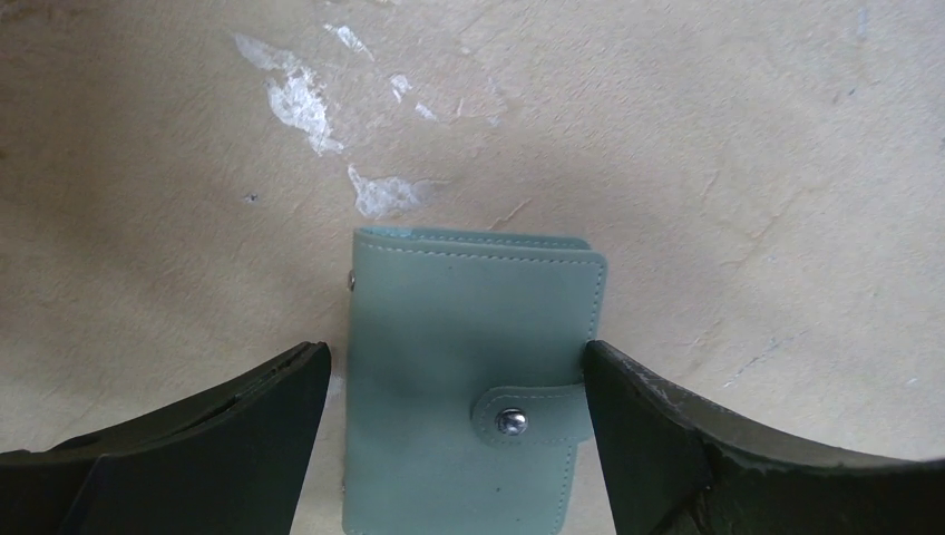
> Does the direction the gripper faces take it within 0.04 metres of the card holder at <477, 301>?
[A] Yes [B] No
[A] Yes
